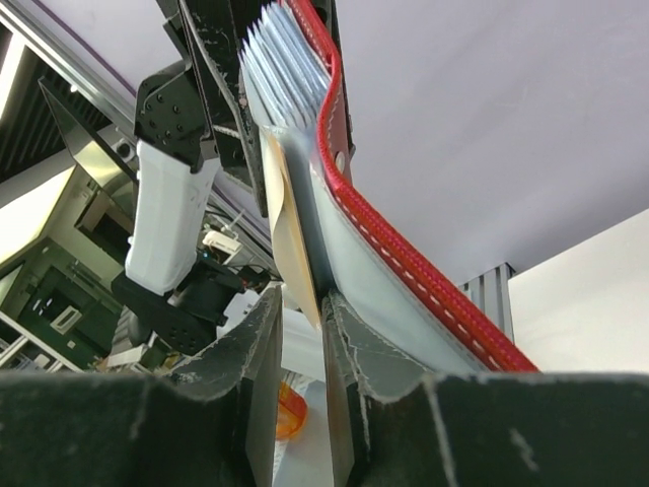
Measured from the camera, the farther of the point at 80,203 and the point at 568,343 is the point at 80,203.
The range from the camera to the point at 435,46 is 56 cm.
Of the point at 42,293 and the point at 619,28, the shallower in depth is the point at 619,28.
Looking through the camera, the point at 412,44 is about 56 cm away.
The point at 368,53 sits 58 cm from the camera.
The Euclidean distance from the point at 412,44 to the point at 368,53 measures 6 cm.
